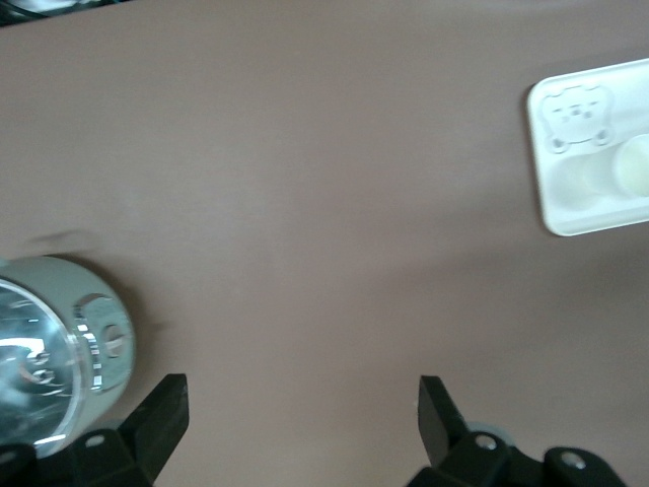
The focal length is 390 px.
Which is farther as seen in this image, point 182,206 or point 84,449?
point 182,206

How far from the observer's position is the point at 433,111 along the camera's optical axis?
548 mm

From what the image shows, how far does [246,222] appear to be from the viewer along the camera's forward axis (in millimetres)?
559

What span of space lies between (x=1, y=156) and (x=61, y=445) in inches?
15.84

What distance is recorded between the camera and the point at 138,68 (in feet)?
1.774

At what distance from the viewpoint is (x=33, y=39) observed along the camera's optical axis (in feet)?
1.762

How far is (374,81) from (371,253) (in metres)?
0.239

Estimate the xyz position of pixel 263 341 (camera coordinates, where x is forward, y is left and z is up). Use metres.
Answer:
(0.574, 0.094, -0.136)

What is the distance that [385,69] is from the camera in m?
0.543

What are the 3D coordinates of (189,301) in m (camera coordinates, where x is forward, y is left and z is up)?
(0.568, 0.201, -0.078)

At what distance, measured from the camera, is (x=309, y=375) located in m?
0.578

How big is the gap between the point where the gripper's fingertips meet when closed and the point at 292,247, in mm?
405

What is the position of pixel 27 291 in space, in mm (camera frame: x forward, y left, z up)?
(430, 331, -48)

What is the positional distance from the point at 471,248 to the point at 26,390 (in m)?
0.639

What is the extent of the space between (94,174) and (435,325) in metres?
0.534

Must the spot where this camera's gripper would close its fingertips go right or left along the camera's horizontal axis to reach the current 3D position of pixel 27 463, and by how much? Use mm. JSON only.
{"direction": "left", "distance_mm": 67}

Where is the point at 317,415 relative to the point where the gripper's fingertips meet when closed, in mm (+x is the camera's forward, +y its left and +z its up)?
(419, 4, -187)

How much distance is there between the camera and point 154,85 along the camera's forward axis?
0.543m

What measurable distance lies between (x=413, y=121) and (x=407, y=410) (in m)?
0.421

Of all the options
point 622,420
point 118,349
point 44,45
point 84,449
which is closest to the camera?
point 84,449

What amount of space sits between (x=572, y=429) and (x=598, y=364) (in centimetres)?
10.6

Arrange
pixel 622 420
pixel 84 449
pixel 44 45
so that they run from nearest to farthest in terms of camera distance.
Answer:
pixel 84 449 < pixel 44 45 < pixel 622 420

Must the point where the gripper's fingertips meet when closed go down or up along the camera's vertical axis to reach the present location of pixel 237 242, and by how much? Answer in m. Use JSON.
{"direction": "up", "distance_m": 0.069}

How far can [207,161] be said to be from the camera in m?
0.552

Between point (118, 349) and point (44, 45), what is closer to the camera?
point (118, 349)

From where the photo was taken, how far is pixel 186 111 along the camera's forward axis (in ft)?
1.791

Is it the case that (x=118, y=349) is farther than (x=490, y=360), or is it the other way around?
(x=490, y=360)
